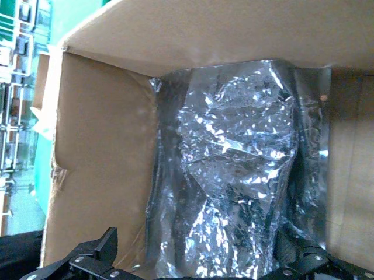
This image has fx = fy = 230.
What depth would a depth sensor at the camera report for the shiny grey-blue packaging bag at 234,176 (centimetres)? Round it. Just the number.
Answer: 18
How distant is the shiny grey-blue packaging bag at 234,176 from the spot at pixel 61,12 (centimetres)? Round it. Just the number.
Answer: 105
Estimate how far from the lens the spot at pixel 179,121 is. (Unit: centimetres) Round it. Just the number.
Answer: 23
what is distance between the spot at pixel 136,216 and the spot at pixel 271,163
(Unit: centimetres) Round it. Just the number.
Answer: 17
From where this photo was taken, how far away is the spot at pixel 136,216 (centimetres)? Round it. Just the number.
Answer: 26
